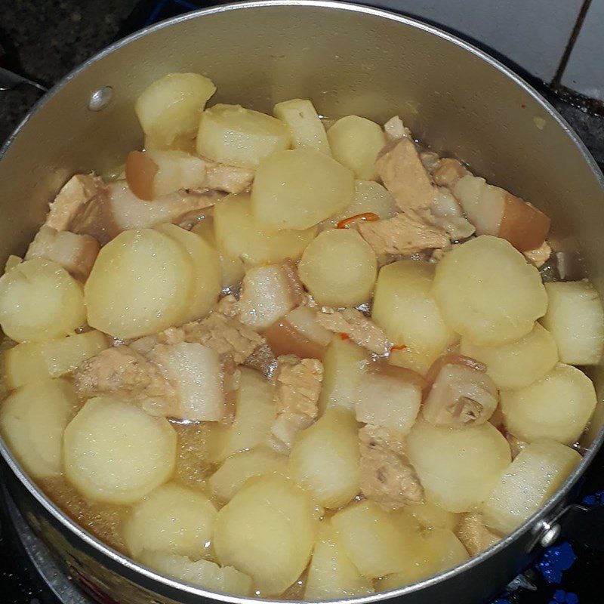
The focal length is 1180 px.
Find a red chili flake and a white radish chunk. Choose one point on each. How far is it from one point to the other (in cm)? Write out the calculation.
Red chili flake: at (358, 217), depth ≈ 51.2 cm
White radish chunk: at (266, 533), depth ≈ 43.6 cm
Offset in the image plane ≈ 12.8 cm
Depth offset = 51.2 − 43.6 = 7.6 cm
Straight-line distance = √(offset in the image plane² + depth offset²) = √(12.8² + 7.6²) = 14.9 cm
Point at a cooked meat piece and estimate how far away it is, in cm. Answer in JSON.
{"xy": [217, 333], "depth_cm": 48.0}
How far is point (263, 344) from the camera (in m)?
0.495
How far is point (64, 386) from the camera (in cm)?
47.3
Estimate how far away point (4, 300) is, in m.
0.475
